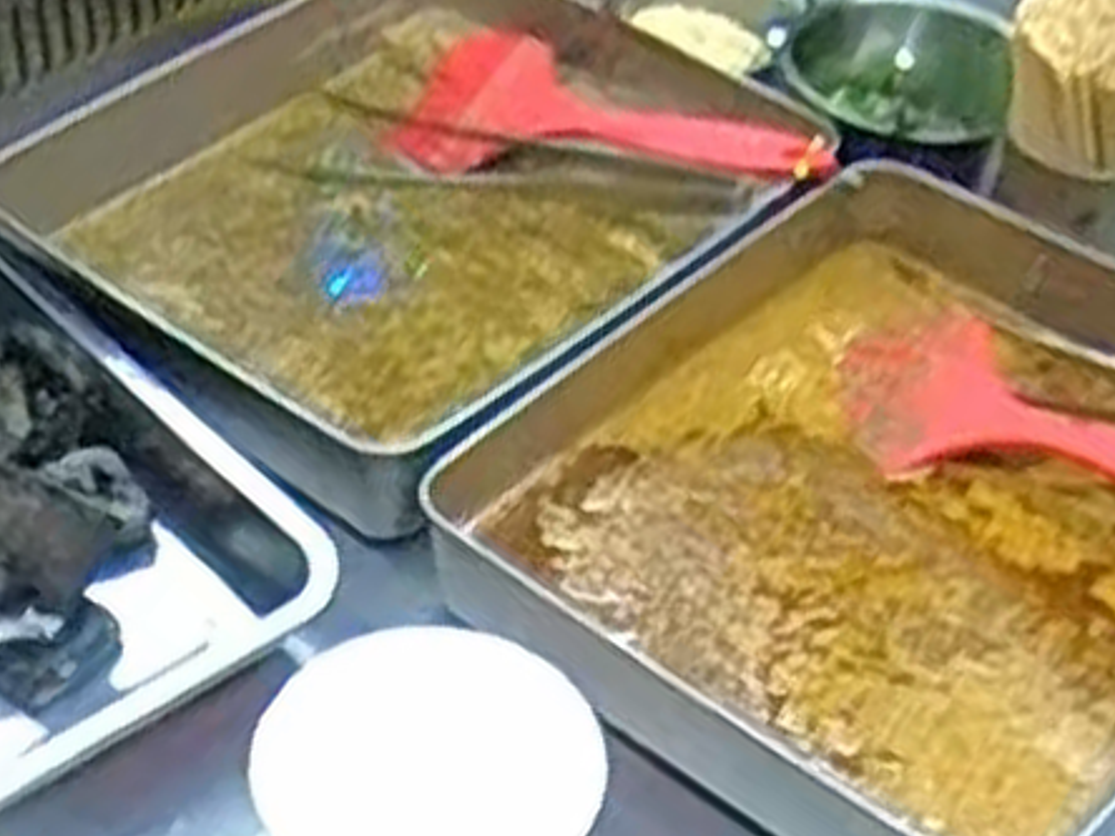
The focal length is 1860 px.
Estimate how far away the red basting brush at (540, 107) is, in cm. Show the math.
Opposite edges: (403, 127), (825, 141)
Actual size across the line of sight ≈ 21.2 cm
Size in pixels = √((825 - 403)² + (141 - 127)²) = 422 px
Distance from the camera = focal length · actual size / size in pixels = 1860 · 21.2 / 422 = 93.4 cm
